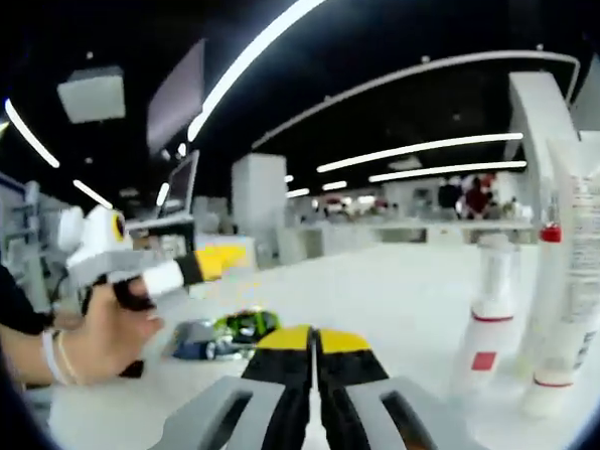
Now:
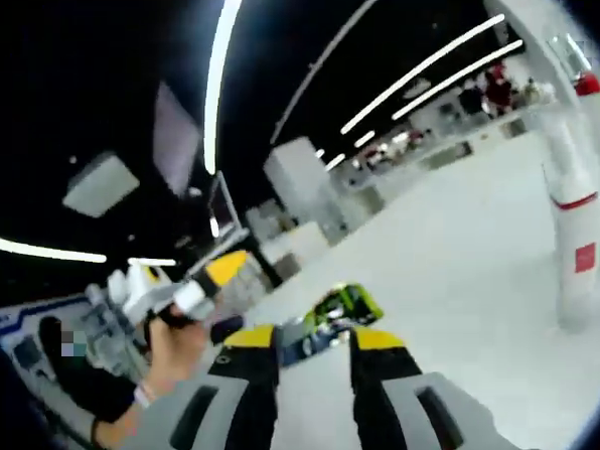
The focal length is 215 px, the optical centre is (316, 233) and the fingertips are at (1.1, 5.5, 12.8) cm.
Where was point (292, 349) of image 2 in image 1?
[194, 347]
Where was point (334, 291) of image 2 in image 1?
[250, 311]
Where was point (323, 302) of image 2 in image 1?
[237, 317]
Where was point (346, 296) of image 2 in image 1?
[260, 320]
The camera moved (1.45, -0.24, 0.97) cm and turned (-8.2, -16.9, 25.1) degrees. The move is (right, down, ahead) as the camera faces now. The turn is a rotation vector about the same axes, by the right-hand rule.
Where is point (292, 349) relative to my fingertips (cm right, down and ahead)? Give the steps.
In image 1: (194, 347)
Lens distortion: too large to triangulate
Depth ≈ 23.6 cm
Right of the camera ≈ -2.9 cm
Down from the camera ≈ 14.4 cm
From the fingertips = (right, down, depth) - fingertips = (-2.9, 14.4, 23.6) - (1.1, 5.5, 12.8) = (-4.0, 8.9, 10.8) cm
Would closing now pinch that exact spot? no
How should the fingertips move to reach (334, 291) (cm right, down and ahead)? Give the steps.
In image 1: (250, 311)
Lens distortion: too large to triangulate
Depth ≈ 32.0 cm
Right of the camera ≈ 2.8 cm
Down from the camera ≈ 8.9 cm
From the fingertips = (right, down, depth) - fingertips = (2.8, 8.9, 32.0) - (1.1, 5.5, 12.8) = (1.7, 3.4, 19.2) cm
Would closing now pinch that exact spot? no
